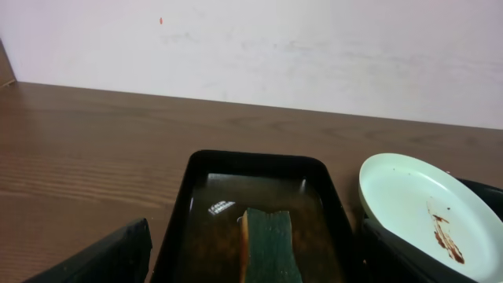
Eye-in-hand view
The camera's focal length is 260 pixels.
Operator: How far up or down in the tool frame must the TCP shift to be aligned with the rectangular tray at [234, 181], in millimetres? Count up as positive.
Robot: -139
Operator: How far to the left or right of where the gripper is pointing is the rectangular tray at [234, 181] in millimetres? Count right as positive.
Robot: -27
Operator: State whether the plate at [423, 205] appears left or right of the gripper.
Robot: right
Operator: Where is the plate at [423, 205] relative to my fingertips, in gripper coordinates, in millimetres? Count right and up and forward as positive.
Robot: 227, -152, 195
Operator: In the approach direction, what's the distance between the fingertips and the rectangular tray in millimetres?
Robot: 232
